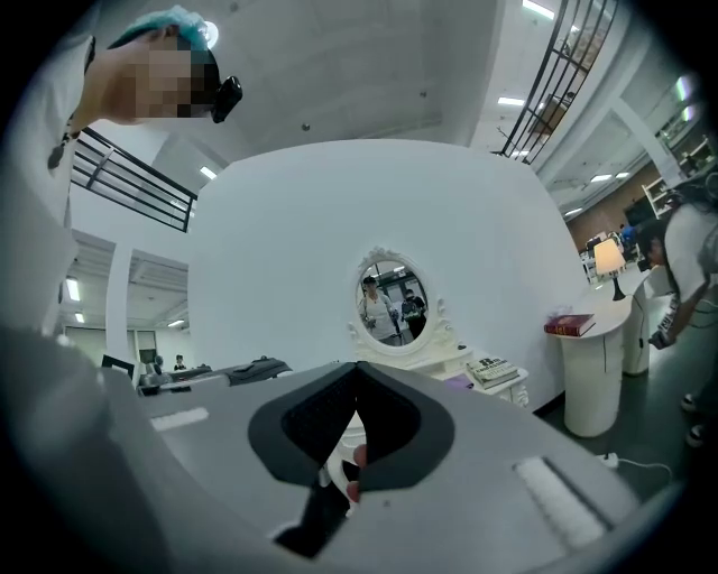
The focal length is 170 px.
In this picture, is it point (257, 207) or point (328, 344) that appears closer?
point (328, 344)

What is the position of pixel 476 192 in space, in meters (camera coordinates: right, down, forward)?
(0.891, -0.687, 1.054)

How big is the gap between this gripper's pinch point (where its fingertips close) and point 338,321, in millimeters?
1021

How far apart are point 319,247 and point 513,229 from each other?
144.8 cm

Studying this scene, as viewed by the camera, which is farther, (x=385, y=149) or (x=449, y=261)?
(x=385, y=149)

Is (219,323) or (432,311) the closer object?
(432,311)

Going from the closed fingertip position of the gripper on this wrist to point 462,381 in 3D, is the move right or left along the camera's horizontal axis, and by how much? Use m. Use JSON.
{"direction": "right", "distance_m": 0.458}

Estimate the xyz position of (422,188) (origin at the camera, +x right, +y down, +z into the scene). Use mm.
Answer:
(472, -701, 1136)

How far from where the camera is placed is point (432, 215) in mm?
1088

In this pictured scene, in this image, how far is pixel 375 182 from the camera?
1.22 meters

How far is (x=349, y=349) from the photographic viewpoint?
105.4 centimetres

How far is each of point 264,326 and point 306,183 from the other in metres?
1.27

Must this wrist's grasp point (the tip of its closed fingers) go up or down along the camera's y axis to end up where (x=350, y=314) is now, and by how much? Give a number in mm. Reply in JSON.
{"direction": "down", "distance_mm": 157}

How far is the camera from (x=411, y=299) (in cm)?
106.5

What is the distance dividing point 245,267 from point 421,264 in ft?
4.68

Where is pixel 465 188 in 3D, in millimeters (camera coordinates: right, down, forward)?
(804, -712, 1074)

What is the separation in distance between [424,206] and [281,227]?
1143 millimetres

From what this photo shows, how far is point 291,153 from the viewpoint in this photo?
4.867ft

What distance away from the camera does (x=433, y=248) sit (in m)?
1.05

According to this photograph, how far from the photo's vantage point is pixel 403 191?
1161mm

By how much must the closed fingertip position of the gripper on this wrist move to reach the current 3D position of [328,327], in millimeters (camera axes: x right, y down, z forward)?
(-202, 254, 997)

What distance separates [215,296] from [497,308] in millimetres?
2301

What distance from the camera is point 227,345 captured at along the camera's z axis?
124.0 cm

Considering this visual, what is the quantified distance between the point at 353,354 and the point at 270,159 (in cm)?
213.2

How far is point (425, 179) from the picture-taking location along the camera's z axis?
3.753 ft
